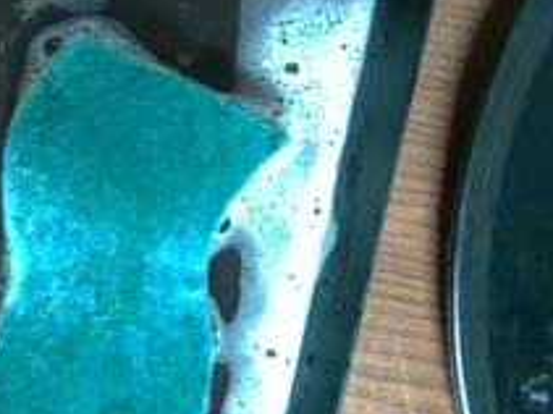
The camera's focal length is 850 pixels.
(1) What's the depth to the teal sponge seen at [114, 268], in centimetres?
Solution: Looking through the camera, the teal sponge seen at [114, 268] is about 22.8 centimetres away.
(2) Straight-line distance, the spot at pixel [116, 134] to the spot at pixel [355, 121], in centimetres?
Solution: In the real scene, the spot at pixel [116, 134] and the spot at pixel [355, 121] are separated by 7.8 centimetres, point to point.
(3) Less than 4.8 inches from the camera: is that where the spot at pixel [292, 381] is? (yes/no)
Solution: no
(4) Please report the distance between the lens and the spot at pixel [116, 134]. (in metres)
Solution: From the viewpoint of this photo, the spot at pixel [116, 134] is 0.225 metres away.
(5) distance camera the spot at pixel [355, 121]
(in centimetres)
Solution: The spot at pixel [355, 121] appears at a camera distance of 26.6 centimetres.
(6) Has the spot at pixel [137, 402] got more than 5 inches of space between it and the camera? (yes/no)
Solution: yes
